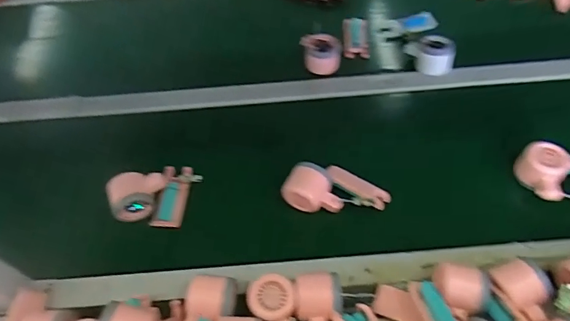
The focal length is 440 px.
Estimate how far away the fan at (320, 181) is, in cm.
65.1
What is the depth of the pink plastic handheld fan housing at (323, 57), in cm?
81.7
